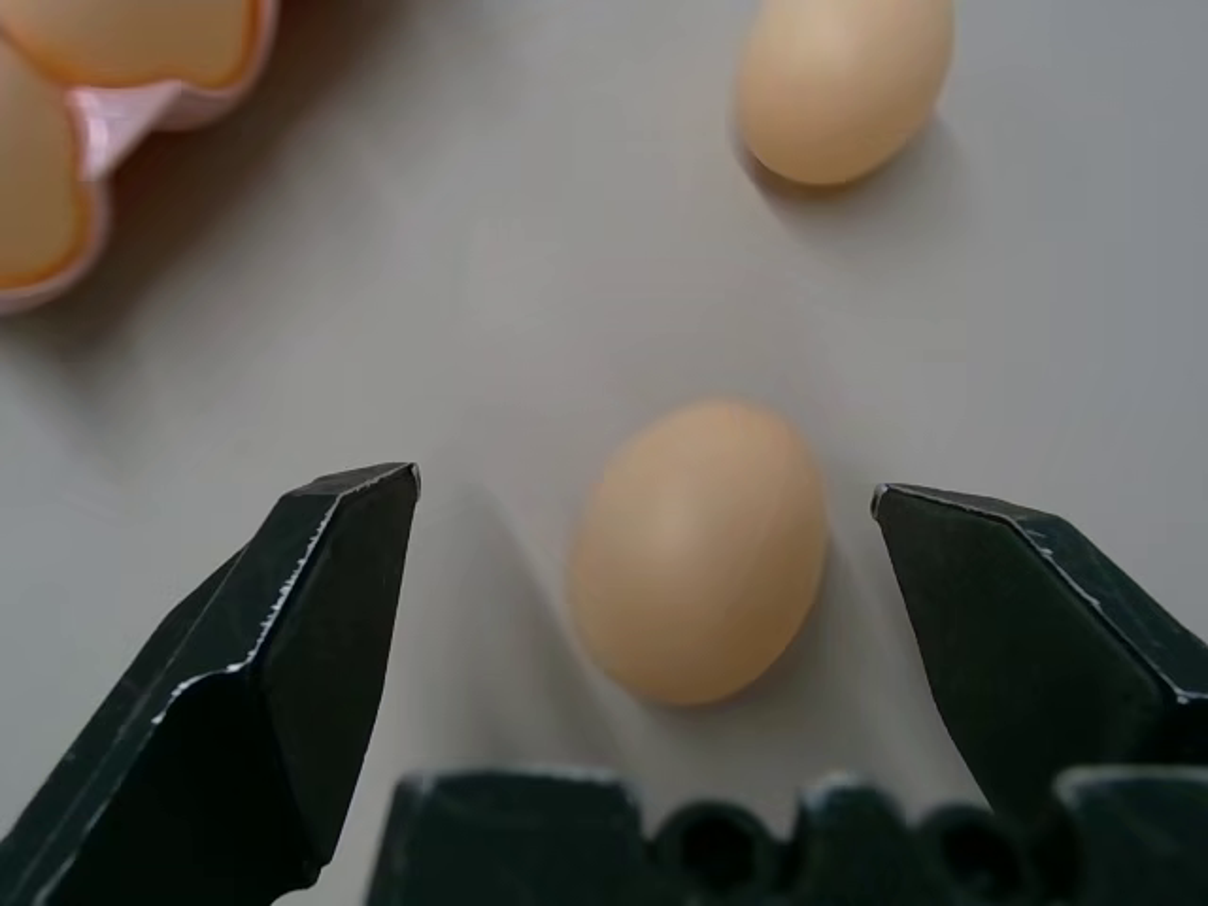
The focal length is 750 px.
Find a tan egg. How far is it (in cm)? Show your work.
Position in the image: (44, 199)
Edges: (46, 82), (46, 278)
Size in the image = 278 - 82 = 196 px
Real size ≈ 3.0 cm
Depth = focal length * real size / size in the image = 750 * 3.0 / 196 = 11.5 cm
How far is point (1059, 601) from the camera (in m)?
0.066
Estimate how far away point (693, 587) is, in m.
0.103
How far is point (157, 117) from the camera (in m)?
0.124
